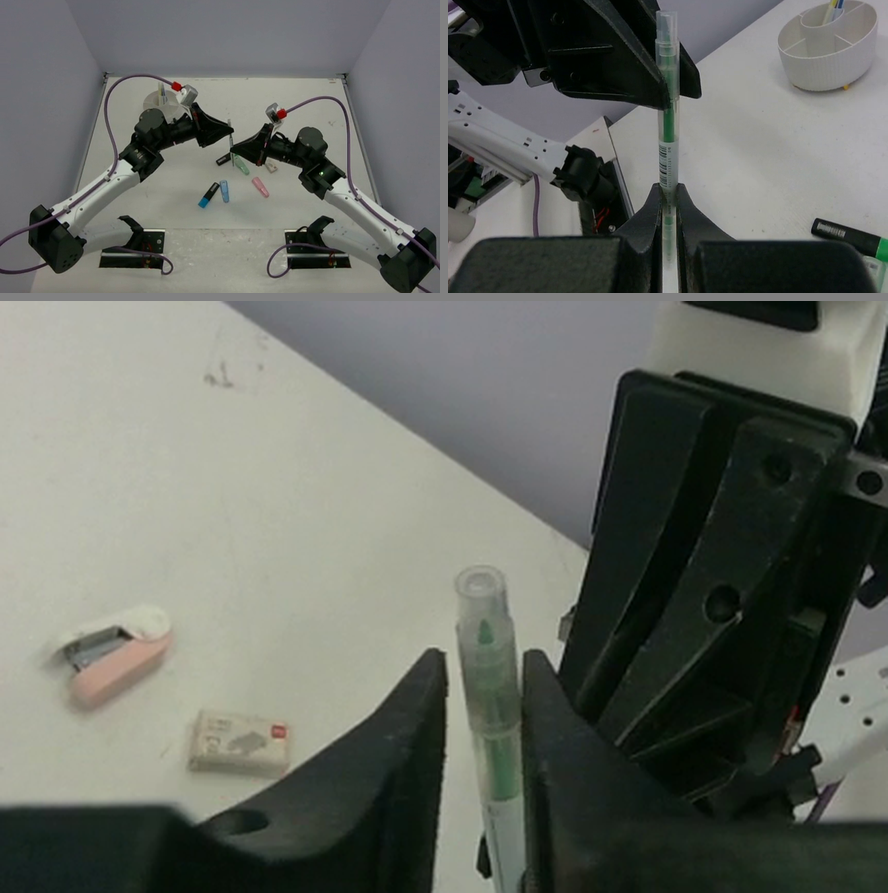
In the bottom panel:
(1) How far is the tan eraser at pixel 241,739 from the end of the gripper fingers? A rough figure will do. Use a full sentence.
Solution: The gap from the gripper tips to the tan eraser at pixel 241,739 is around 36 centimeters.
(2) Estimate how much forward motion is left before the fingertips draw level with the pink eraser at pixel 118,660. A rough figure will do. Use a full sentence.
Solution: The remaining forward travel before the fingers are even with the pink eraser at pixel 118,660 is 19 centimeters.
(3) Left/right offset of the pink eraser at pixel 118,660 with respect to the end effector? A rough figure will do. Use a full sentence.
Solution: Measured left/right from the fingertips, the pink eraser at pixel 118,660 sits 22 centimeters left.
